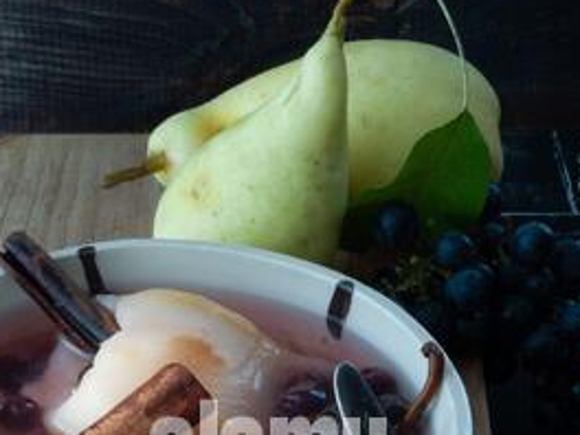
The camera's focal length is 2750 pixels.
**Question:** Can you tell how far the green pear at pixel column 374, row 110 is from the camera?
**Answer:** ~34.5 in.

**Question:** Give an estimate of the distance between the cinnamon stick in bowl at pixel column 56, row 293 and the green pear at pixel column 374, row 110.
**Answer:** ~5.8 in.

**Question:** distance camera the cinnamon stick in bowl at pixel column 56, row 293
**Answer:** ~30.9 in.

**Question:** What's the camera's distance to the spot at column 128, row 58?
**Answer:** ~41.2 in.

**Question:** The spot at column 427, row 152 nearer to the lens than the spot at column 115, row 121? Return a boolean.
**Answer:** True

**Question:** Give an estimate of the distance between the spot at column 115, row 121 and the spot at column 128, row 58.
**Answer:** ~1.2 in.

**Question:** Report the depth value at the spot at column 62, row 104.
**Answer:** ~41.8 in.

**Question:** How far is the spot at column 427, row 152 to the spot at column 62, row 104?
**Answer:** ~10.0 in.

